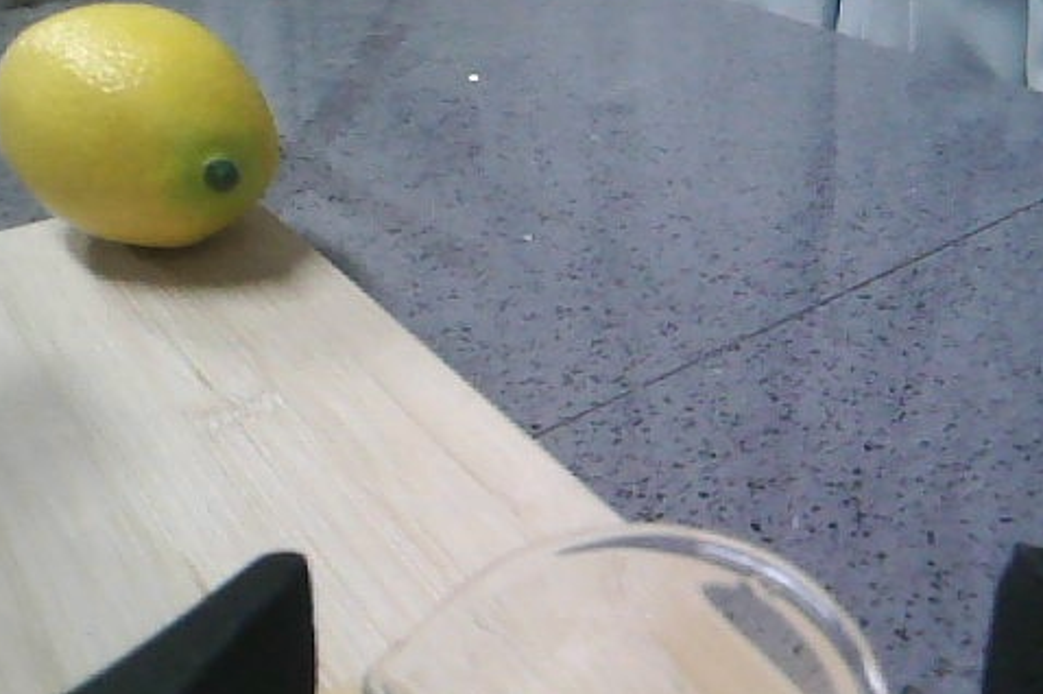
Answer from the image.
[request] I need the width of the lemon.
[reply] 2.8 in
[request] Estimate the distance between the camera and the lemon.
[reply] 10.6 in
